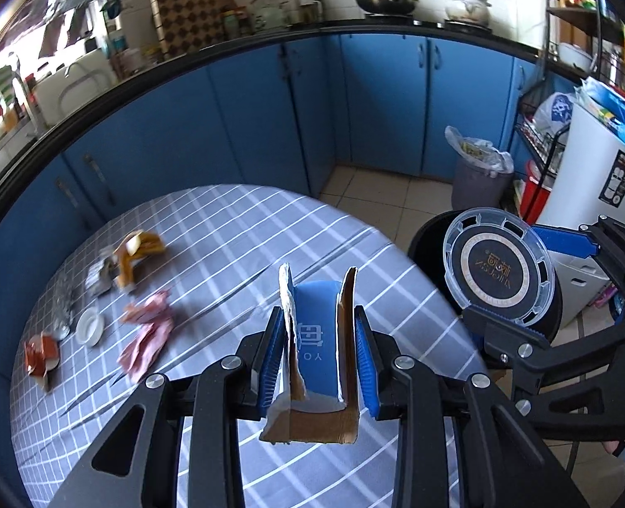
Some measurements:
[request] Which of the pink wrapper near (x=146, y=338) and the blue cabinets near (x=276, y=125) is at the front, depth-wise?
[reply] The pink wrapper
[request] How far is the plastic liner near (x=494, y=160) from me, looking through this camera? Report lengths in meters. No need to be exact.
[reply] ~0.78 m
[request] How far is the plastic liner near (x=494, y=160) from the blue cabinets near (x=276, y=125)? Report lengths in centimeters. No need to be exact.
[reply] ~84 cm
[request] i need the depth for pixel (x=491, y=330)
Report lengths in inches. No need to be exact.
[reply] ~4 in
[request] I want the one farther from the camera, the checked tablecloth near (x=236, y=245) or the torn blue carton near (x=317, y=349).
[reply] The checked tablecloth
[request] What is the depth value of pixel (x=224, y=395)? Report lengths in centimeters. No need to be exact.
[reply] ~6 cm
